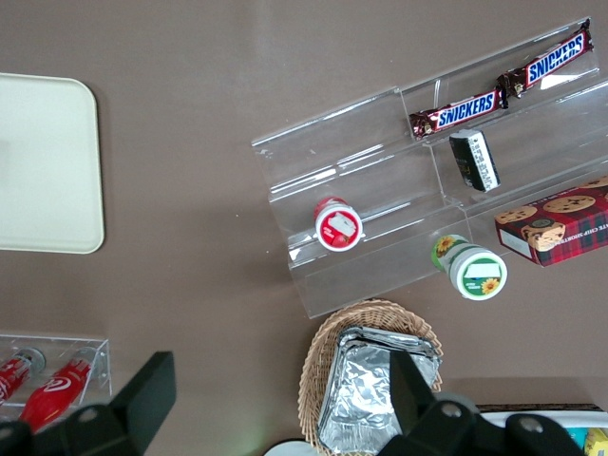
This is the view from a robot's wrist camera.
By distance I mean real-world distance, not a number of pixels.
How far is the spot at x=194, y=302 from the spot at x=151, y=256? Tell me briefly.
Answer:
approx 103 millimetres
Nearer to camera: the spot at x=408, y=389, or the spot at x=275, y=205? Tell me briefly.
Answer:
The spot at x=408, y=389, by the look of it.
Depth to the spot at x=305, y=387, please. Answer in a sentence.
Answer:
It's roughly 616 millimetres from the lens.
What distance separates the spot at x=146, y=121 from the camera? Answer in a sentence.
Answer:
The depth is 555 millimetres.
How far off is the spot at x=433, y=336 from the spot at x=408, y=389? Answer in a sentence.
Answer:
I get 526 millimetres.
